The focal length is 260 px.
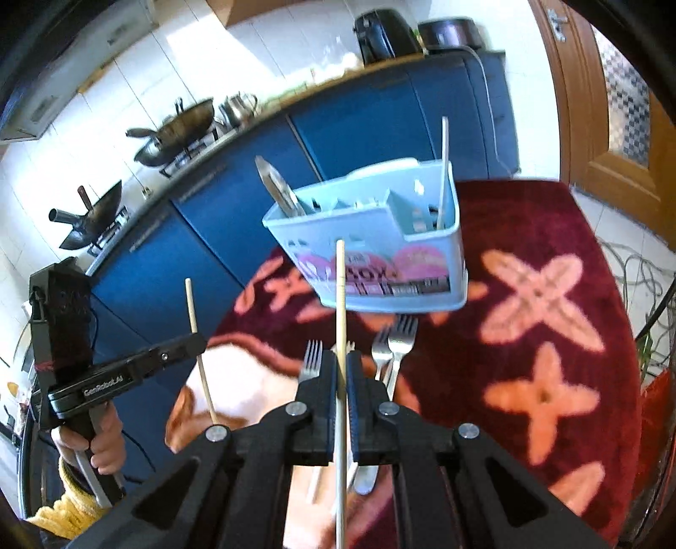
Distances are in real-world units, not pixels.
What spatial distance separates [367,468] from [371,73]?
91.9 centimetres

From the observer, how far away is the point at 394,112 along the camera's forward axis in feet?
2.268

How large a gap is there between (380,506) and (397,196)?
0.286 metres

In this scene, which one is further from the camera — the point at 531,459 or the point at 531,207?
the point at 531,207

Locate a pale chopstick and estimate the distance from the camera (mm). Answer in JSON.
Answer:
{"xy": [444, 170], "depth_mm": 195}

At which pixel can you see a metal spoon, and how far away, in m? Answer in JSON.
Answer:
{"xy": [279, 186], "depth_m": 0.277}

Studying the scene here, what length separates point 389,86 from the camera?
630 mm

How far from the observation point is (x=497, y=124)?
0.917 metres

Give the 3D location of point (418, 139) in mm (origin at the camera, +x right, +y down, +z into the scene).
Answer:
(287, -558, 786)

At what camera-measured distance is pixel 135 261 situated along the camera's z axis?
55.0 cm

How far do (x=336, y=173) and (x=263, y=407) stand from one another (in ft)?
2.220

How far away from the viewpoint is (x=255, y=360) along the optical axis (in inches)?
12.56

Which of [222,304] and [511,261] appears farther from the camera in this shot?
[222,304]

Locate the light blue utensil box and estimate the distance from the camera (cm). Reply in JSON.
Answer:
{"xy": [380, 237], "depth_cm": 21.4}

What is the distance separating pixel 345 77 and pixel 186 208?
570 mm

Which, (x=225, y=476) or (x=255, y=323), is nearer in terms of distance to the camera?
(x=225, y=476)

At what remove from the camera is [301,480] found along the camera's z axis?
0.196m

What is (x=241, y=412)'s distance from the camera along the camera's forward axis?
0.273 meters

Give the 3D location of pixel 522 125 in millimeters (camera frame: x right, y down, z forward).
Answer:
(1030, -942, 941)

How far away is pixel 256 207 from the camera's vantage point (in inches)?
26.23
